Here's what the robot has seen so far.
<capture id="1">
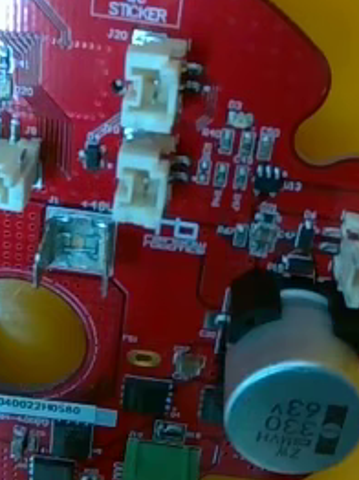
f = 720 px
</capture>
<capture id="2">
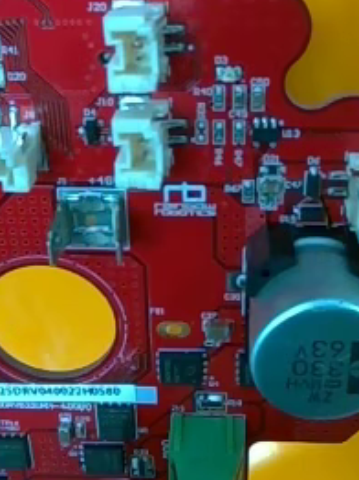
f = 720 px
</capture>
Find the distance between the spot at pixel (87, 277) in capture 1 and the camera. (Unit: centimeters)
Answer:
approximately 9.2 cm
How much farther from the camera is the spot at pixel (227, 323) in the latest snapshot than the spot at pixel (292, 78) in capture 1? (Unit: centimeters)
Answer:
3.3 cm
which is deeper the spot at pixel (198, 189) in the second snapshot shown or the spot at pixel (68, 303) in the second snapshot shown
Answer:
the spot at pixel (68, 303) in the second snapshot shown
